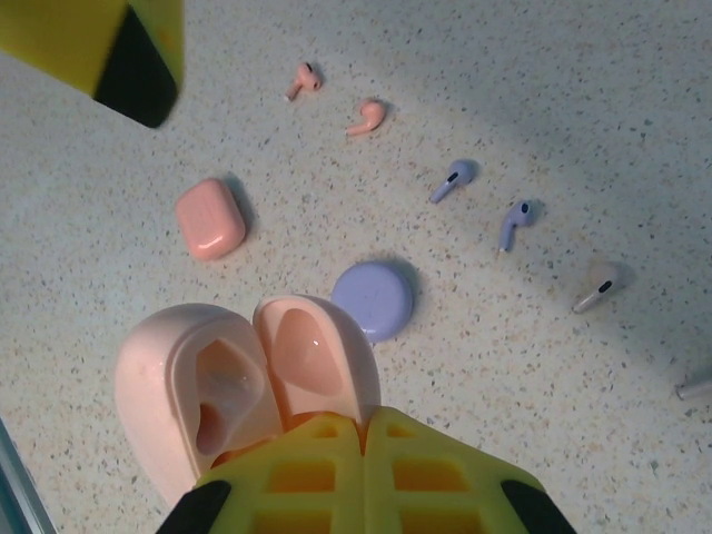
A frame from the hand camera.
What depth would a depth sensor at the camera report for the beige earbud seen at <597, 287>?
roughly 0.230 metres
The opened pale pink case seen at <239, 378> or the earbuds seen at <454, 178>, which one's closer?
the opened pale pink case
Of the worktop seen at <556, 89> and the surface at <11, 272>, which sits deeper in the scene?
the surface at <11, 272>
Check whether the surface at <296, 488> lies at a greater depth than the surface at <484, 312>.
nope
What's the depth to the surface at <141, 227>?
roughly 0.348 metres
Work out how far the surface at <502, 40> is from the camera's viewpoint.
roughly 0.303 metres
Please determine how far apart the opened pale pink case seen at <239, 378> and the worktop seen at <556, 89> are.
roughly 0.286 metres
